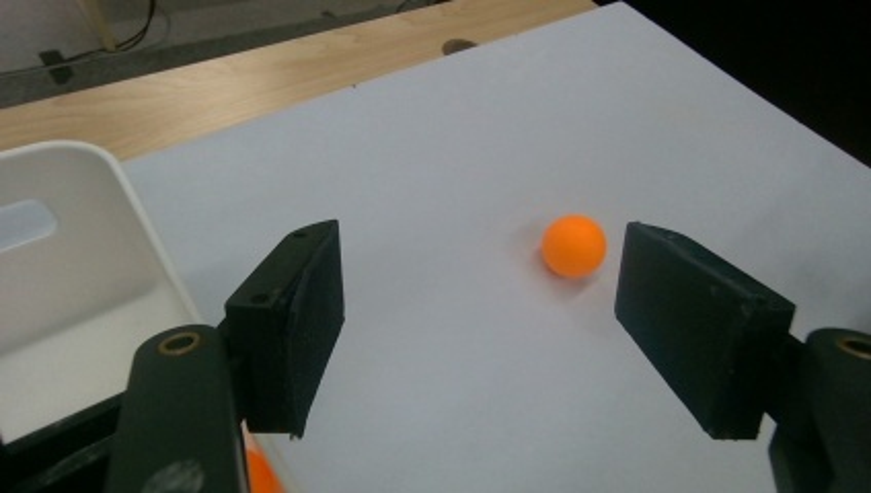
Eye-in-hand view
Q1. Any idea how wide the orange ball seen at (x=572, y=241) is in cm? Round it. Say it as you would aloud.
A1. four centimetres

